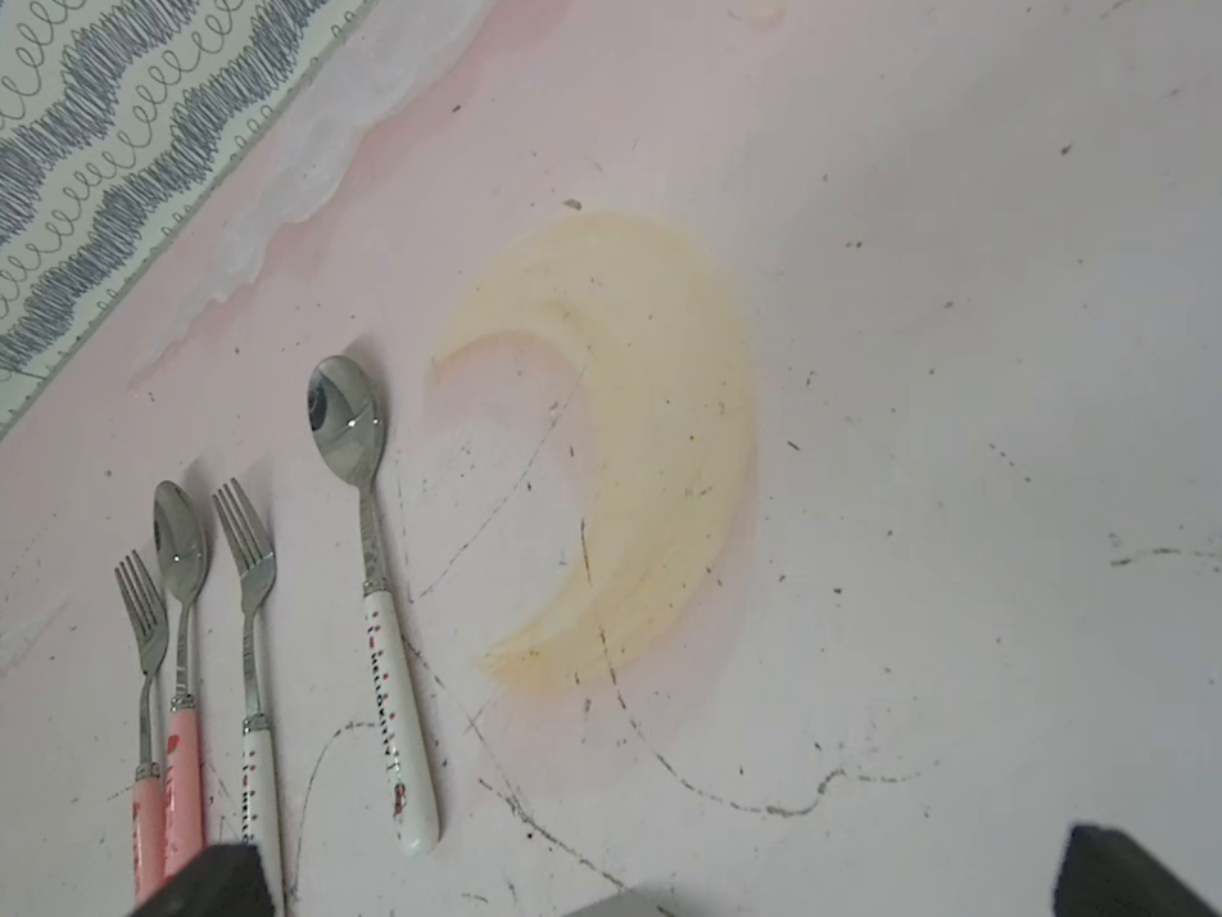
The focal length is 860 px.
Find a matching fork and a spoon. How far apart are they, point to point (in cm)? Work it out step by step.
Matching fork: at (248, 538), depth ≈ 37.6 cm
Spoon: at (343, 403), depth ≈ 34.0 cm
Offset across the image ≈ 7.8 cm
Depth offset = 37.6 - 34.0 = 3.6 cm
Total distance = √(offset across the image² + depth offset²) = √(7.8² + 3.6²) = 8.6 cm
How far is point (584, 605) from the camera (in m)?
0.265
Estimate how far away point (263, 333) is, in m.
0.419
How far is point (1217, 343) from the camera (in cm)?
18.5
